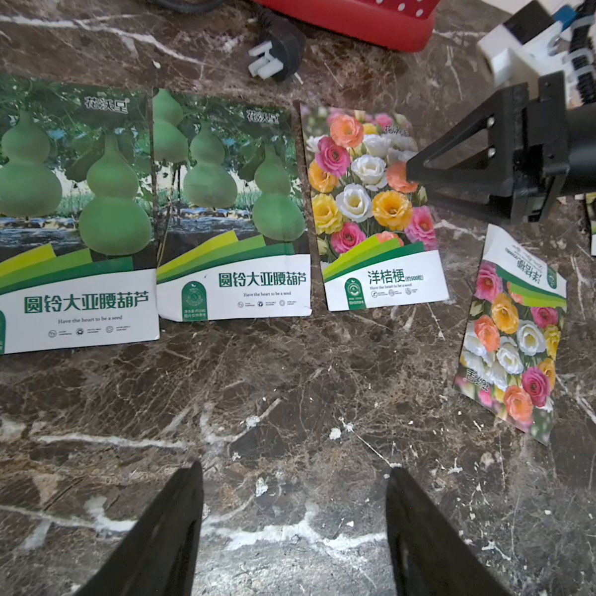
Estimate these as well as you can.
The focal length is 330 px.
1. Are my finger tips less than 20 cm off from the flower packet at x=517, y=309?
no
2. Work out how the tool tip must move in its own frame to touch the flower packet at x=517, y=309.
22.8 cm right, 7.3 cm down and 23.1 cm forward
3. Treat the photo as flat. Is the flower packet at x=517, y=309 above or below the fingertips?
above
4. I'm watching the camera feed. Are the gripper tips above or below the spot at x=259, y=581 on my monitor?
above
